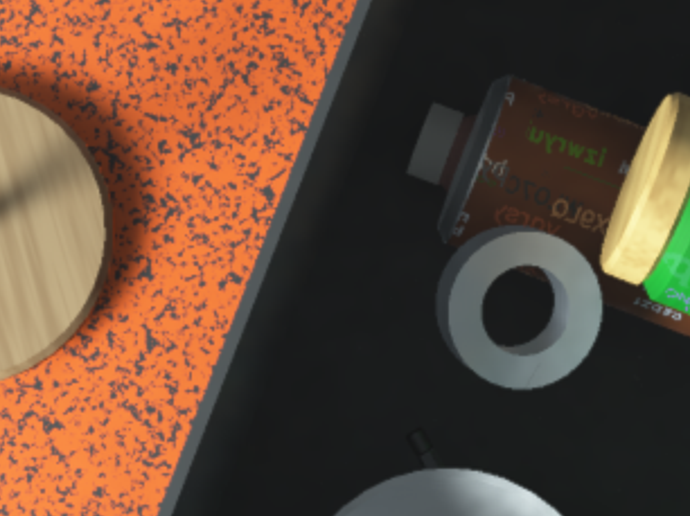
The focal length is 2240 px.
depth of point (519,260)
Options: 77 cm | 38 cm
77 cm
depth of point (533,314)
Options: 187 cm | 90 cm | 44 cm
90 cm
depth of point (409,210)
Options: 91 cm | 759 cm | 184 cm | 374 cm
91 cm
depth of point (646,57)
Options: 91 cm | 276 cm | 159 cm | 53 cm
91 cm
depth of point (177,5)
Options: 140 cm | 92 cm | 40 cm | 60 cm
92 cm
